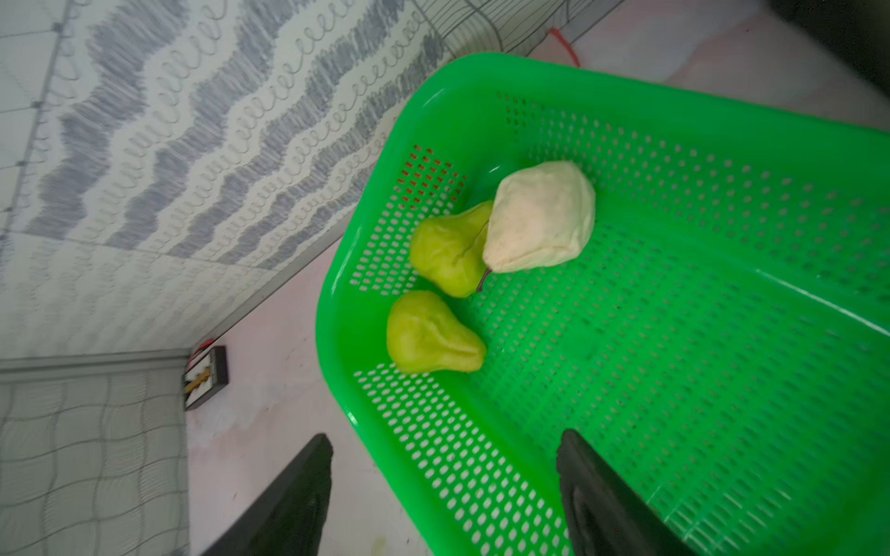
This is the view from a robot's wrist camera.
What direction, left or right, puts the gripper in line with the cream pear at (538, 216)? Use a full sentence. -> Measured against the claw, the cream pear at (538, 216) lies right.
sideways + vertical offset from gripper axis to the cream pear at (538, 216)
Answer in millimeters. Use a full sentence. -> To center the cream pear at (538, 216) on the tool axis, the gripper moves 62 mm right and 27 mm up.
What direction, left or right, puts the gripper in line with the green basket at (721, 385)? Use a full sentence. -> Measured against the claw, the green basket at (721, 385) lies right.
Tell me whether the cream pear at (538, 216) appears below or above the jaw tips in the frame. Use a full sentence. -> The cream pear at (538, 216) appears above the jaw tips in the frame.
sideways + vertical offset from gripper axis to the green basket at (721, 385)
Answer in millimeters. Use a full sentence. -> The alignment correction needed for the green basket at (721, 385) in the gripper's frame is 176 mm right and 59 mm down.
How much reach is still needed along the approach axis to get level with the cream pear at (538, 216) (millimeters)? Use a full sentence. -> The forward offset of the cream pear at (538, 216) from the gripper's fingertips along the tool axis is 135 mm.
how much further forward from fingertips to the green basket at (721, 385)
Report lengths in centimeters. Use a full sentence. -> Along the tool axis, the green basket at (721, 385) sits beyond the tool tip by 8.4 cm.
